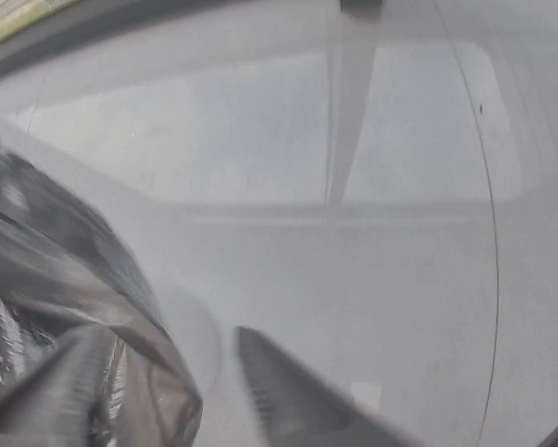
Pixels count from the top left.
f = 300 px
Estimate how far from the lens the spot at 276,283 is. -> 35.8 cm
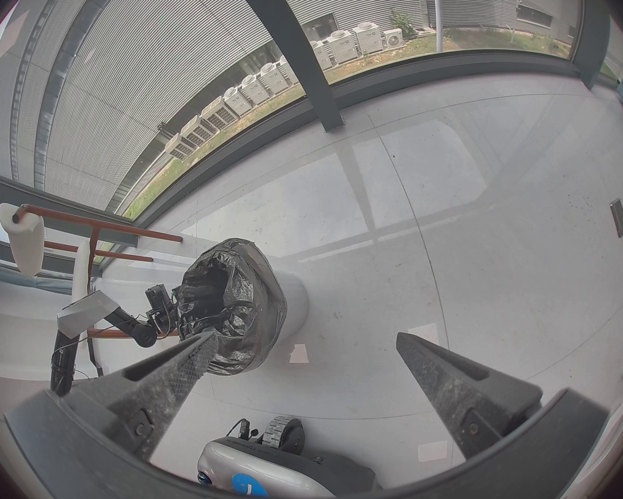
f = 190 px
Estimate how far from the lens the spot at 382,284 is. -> 43.3 cm
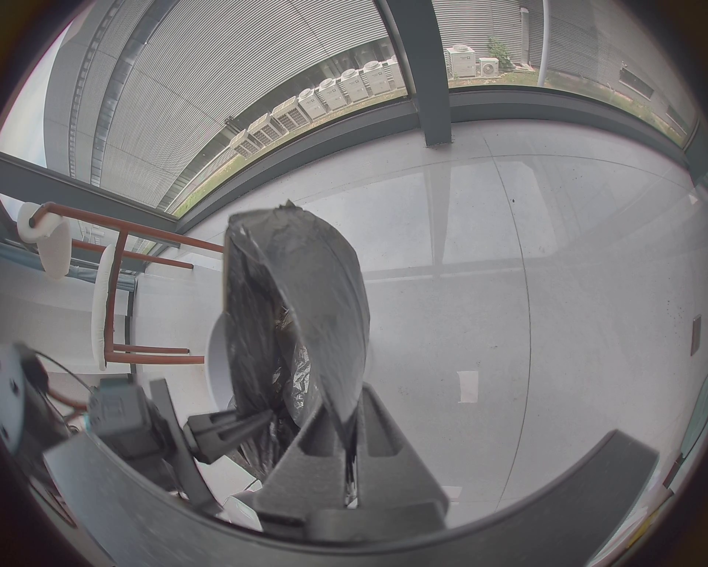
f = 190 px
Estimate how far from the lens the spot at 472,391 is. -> 29.8 cm
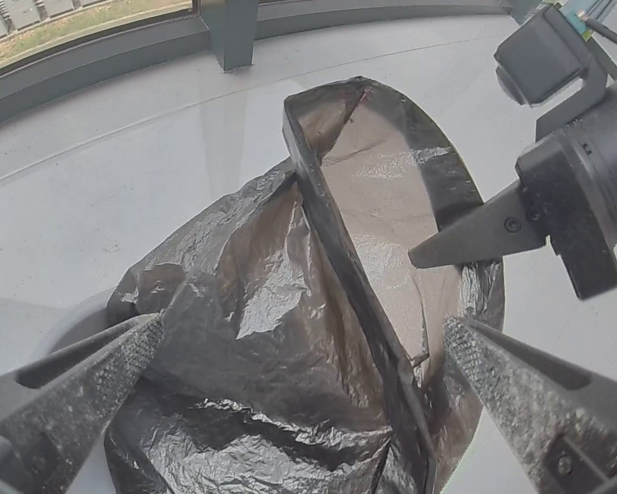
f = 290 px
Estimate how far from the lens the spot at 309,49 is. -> 56.1 cm
